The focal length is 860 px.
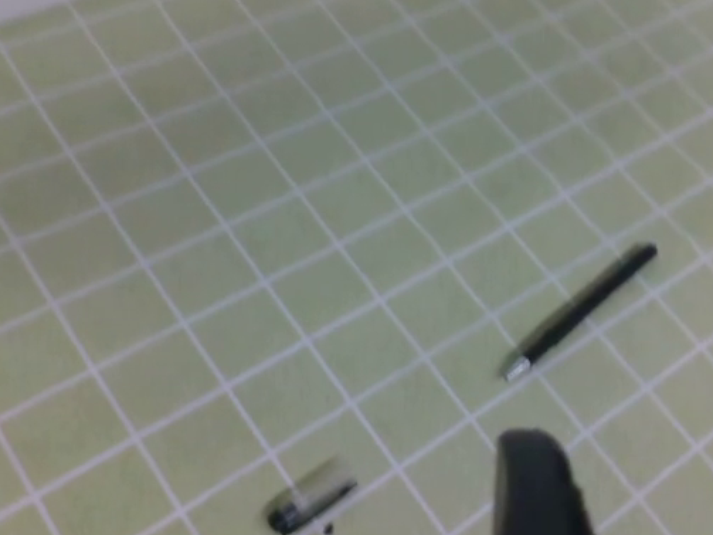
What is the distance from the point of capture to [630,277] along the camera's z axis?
20.32 inches

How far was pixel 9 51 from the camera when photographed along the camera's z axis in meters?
0.508

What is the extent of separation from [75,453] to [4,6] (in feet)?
0.893

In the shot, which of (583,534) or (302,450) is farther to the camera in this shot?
(302,450)

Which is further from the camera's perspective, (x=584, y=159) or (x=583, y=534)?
(x=584, y=159)

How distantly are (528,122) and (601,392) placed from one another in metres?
0.186

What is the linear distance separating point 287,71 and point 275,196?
95 mm

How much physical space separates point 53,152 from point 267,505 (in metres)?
0.231

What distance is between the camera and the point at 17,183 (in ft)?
1.546

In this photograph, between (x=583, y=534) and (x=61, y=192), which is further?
(x=61, y=192)

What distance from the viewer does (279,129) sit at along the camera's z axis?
20.38 inches

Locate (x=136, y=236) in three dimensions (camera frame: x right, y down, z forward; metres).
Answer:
(-0.119, -0.017, 0.467)

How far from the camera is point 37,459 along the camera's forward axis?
401 mm

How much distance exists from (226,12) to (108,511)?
1.052 feet

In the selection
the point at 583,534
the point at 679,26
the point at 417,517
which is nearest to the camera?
the point at 583,534

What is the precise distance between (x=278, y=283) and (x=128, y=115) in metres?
0.137

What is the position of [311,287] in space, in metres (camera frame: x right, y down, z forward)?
(-0.025, 0.011, 0.470)

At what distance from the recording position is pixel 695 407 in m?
0.488

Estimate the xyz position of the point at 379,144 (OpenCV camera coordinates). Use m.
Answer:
(0.014, -0.076, 0.528)

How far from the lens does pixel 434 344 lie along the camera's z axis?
469mm

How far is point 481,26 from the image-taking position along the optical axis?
596mm

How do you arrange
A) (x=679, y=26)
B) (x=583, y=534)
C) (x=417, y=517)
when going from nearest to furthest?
(x=583, y=534), (x=417, y=517), (x=679, y=26)

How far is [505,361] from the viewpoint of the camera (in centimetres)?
47.4
